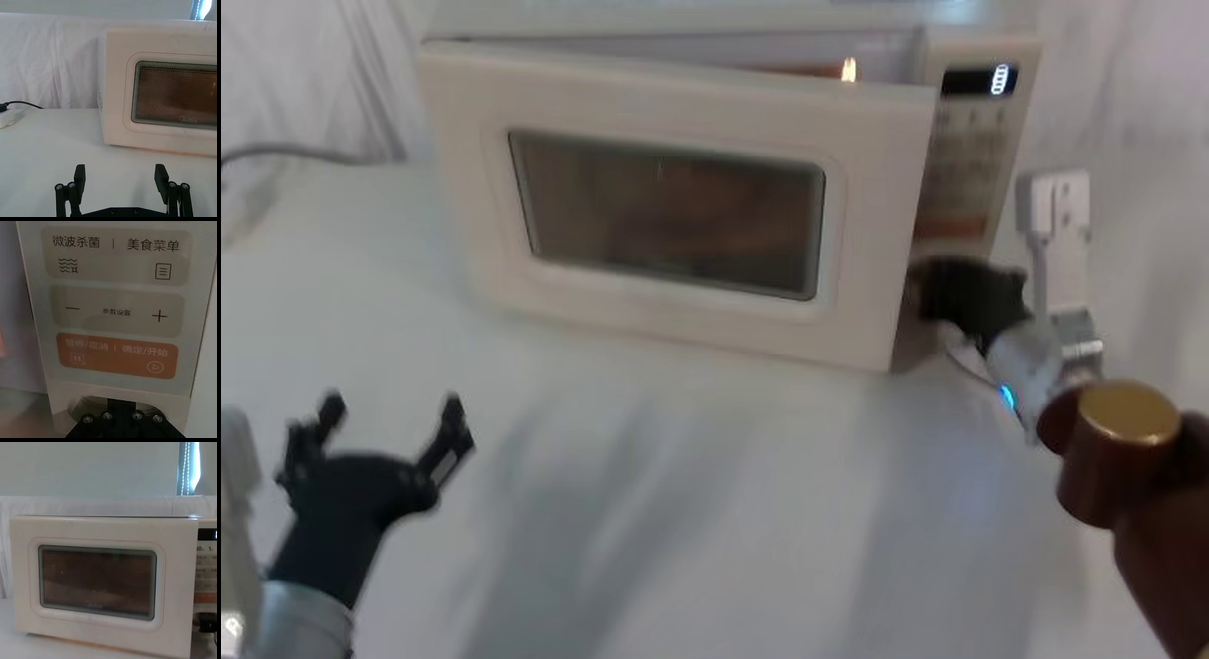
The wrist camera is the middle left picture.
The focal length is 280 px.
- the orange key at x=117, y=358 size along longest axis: 6 centimeters
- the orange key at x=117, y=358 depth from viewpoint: 14 centimeters
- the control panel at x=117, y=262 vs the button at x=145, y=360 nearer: the control panel
